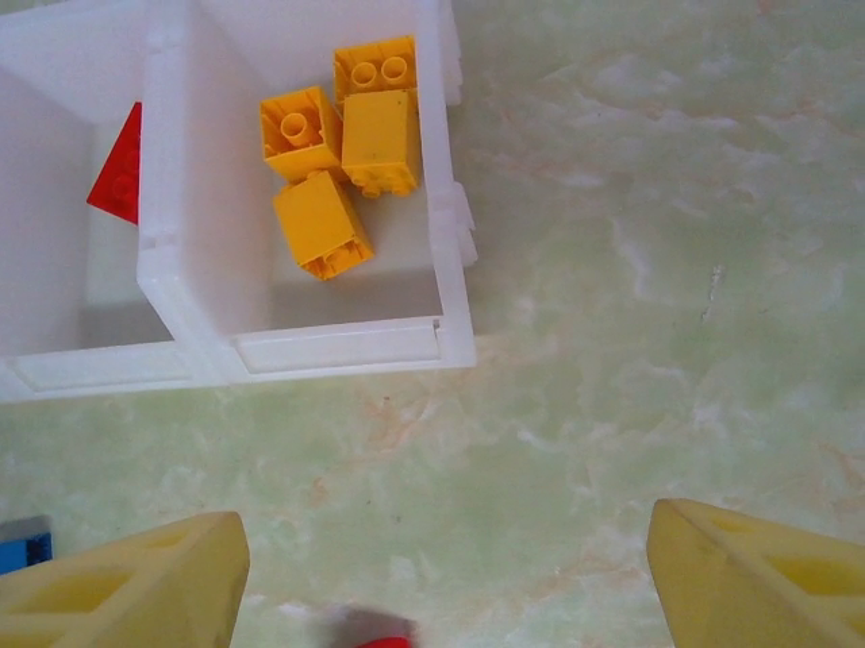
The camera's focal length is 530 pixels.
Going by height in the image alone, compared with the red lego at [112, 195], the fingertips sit lower.
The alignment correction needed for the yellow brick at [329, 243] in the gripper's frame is 5.2 cm to the left and 0.3 cm up.
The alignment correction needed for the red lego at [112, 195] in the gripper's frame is 17.9 cm to the left and 1.7 cm up.
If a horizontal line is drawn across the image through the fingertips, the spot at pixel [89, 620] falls below it.
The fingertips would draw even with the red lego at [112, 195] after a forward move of 22.0 cm.
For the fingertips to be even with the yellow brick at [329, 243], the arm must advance 17.0 cm.
